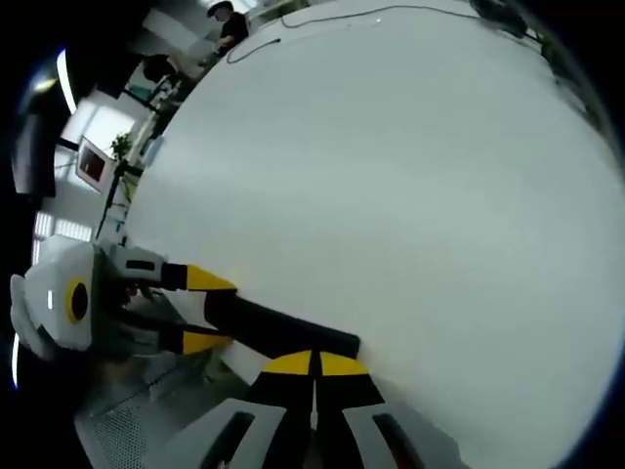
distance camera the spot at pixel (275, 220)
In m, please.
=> Depth: 0.178 metres.
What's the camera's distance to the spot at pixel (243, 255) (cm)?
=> Estimated at 18.6 centimetres.
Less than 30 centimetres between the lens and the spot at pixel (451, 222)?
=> yes
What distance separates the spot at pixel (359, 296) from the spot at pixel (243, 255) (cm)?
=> The distance is about 11.3 centimetres.
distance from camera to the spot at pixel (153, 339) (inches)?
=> 4.4 inches or so.
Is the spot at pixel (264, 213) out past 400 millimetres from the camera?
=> no
